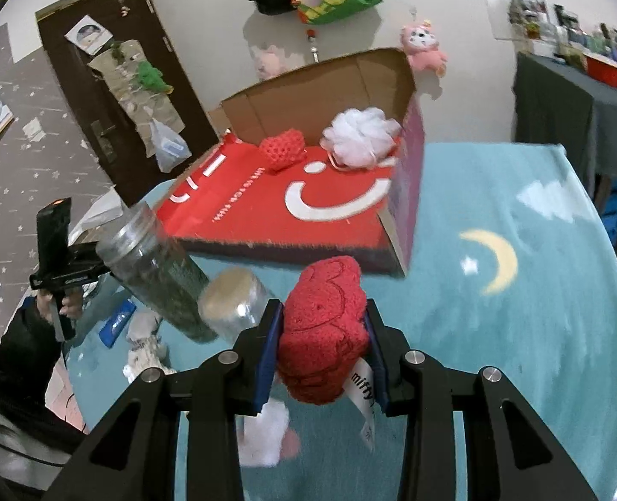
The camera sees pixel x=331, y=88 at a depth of 33.5 cm.
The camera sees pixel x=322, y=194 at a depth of 31.0 cm.
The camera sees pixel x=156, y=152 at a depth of 121.8 cm.
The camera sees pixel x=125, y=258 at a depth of 14.8 cm.
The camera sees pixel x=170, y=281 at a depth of 17.7 cm.
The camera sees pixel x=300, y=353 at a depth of 9.3 cm.
